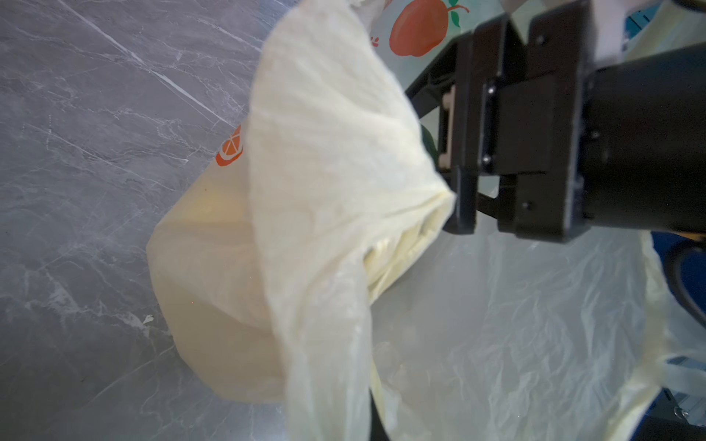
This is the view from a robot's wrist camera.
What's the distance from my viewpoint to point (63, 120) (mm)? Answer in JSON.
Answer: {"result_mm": 258}
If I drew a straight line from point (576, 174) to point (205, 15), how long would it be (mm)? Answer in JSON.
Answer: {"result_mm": 483}
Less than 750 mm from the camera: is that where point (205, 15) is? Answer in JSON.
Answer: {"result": true}
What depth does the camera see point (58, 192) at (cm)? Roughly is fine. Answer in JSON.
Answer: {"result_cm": 23}
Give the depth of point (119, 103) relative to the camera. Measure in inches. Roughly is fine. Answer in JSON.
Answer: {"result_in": 11}
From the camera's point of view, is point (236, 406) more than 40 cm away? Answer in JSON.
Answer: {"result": false}
